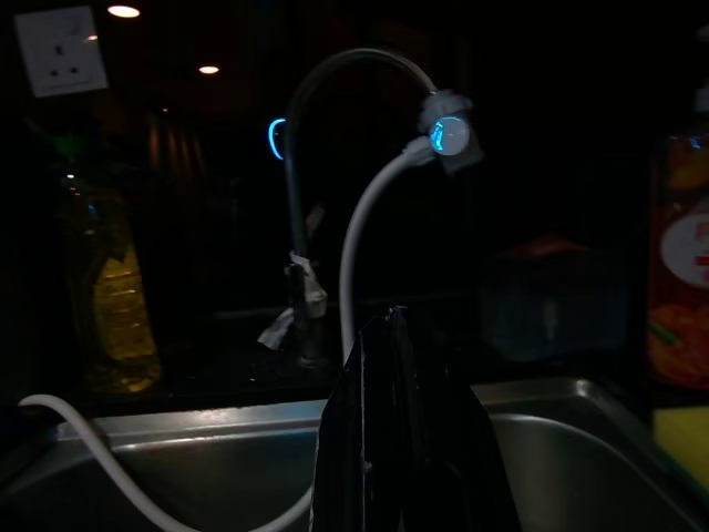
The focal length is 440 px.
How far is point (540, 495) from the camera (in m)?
0.364
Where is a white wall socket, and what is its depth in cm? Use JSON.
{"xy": [58, 38], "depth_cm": 45.6}
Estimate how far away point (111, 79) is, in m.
0.466
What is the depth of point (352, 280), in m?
0.392
